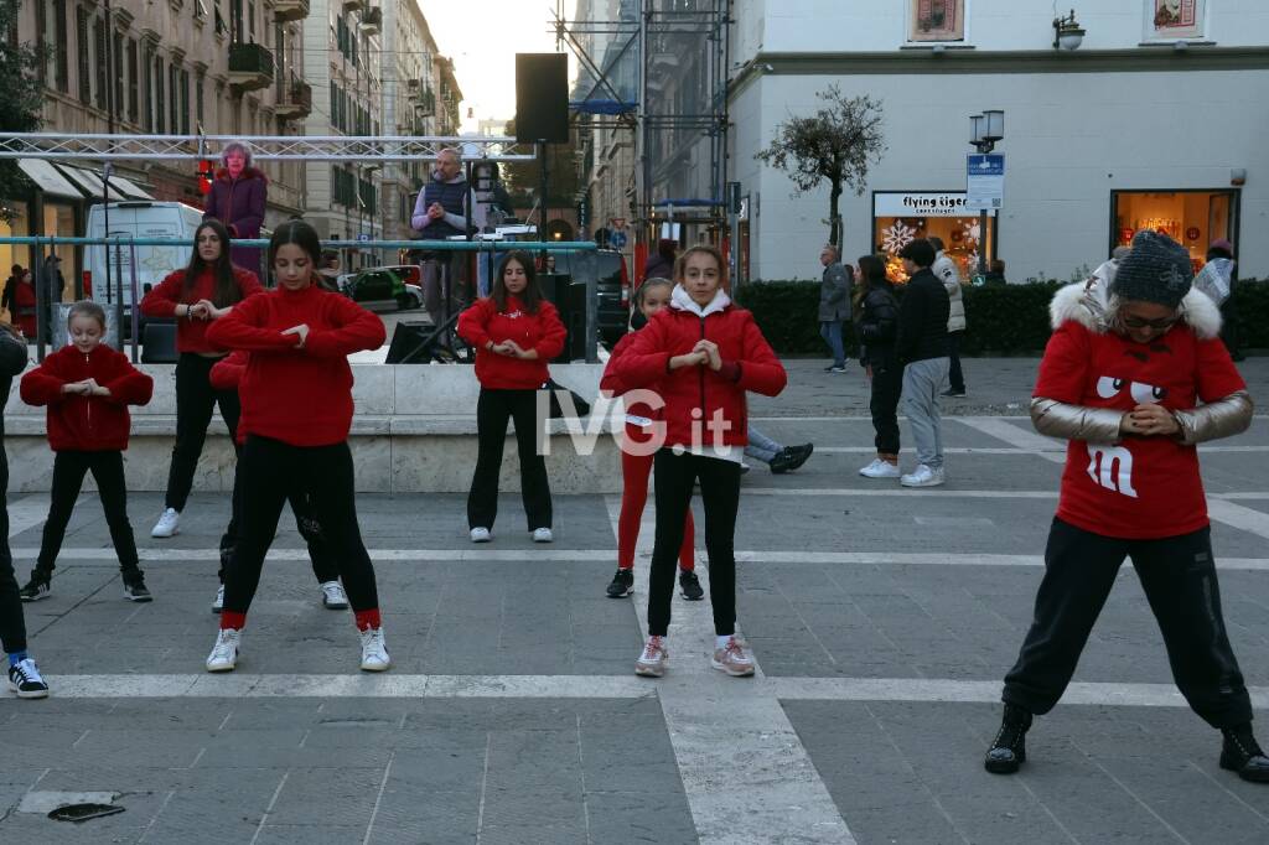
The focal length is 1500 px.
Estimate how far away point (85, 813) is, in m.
4.141
